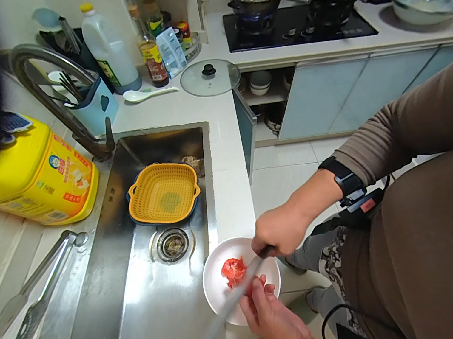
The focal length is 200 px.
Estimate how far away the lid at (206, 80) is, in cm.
85.8
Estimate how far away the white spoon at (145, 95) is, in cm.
80.0
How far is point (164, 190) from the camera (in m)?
0.685
